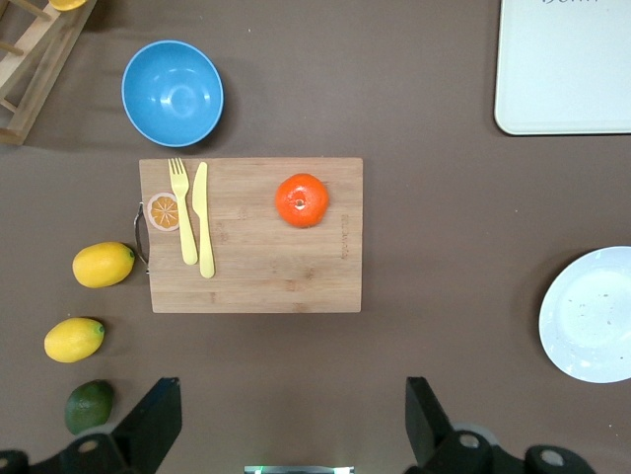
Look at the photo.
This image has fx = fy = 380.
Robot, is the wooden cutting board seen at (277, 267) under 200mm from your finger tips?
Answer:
No.
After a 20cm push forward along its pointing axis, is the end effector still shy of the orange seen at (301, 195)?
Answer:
Yes.
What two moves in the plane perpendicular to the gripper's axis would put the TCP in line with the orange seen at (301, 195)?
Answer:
Left 14mm; up 93mm.
